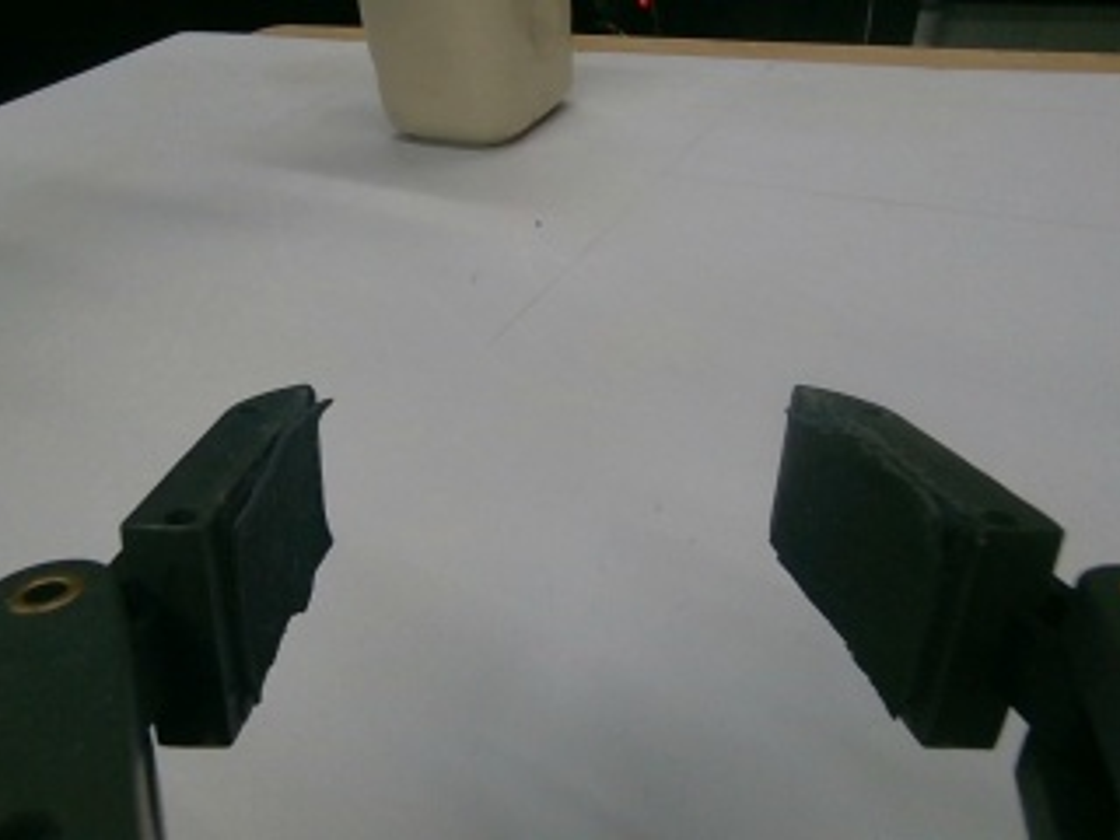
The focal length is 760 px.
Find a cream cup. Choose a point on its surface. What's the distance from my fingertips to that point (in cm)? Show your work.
Where the fingertips would meet: pixel (548, 464), depth ≈ 11.2 cm
Cream cup: pixel (470, 64), depth ≈ 33.3 cm
Ahead = object depth - fingertip depth = 33.3 - 11.2 = 22.1 cm
Right of the fingertips ≈ -1.7 cm
Down from the fingertips ≈ -16.3 cm
Total distance = √(ahead² + right² + down²) = √(22.1² + (-1.7)² + (-16.3)²) = 27.5 cm
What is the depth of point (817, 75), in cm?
38.3
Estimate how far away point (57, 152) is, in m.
0.45
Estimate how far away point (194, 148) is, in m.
0.42
